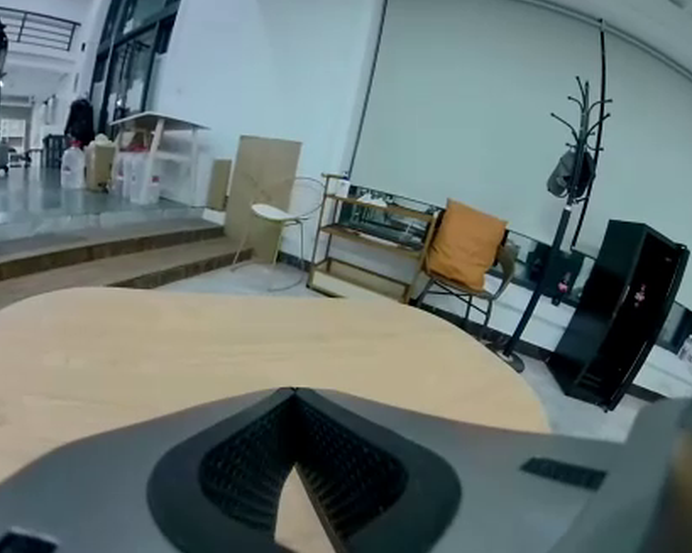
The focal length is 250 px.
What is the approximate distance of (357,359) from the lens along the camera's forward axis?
43.4 cm

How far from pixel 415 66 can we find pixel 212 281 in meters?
2.149

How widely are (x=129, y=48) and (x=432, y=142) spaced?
201.22 inches

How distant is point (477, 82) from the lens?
1528 millimetres

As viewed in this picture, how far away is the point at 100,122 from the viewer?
2.877 meters

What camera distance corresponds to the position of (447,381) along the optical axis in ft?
1.450

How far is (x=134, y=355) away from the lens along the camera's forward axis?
0.268 meters

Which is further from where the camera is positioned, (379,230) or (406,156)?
(379,230)

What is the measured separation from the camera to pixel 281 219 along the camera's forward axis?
152.1 centimetres

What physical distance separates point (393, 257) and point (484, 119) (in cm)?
121.3

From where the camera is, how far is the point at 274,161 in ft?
6.209

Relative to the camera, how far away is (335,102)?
1670 mm

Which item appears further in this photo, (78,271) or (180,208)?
(180,208)

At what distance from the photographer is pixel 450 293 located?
1.672 m

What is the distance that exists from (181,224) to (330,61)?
1742 millimetres

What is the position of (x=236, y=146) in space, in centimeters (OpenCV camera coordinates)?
(-94.9, -117.7, 197.3)

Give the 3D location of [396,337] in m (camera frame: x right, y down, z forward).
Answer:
(0.108, 0.128, 0.539)

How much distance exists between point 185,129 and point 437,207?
2221 mm

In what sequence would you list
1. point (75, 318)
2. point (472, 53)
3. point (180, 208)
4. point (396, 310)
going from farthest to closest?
point (180, 208)
point (472, 53)
point (396, 310)
point (75, 318)

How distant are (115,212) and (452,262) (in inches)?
88.94

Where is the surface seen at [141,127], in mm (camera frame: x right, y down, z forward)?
(-1938, -1474, 1755)

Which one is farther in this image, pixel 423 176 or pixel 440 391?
pixel 423 176

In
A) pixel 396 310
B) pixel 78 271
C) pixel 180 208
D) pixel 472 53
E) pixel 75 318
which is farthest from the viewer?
pixel 180 208
